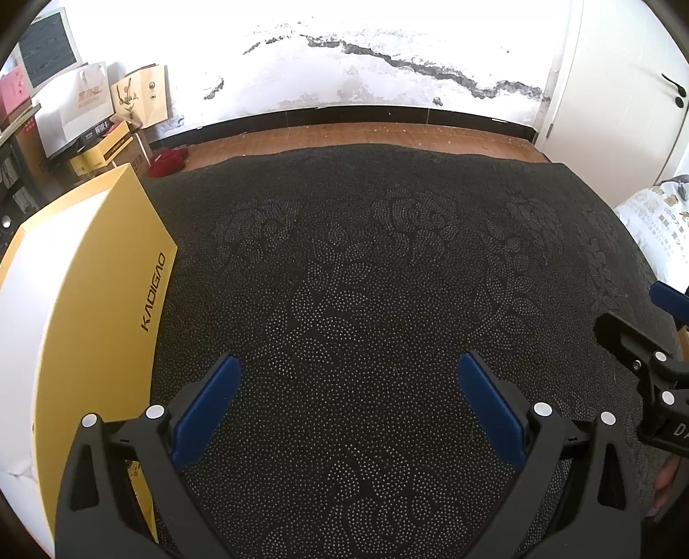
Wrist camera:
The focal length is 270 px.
Between the surface at 555,245 and the surface at 376,135, the nearer to the camera turns out to be the surface at 555,245.
The distance between the lens and the surface at 459,299 is 20.5 cm.
Comparing the dark patterned cloth seen at 367,279 and the surface at 321,470, the more distant object is the dark patterned cloth seen at 367,279.
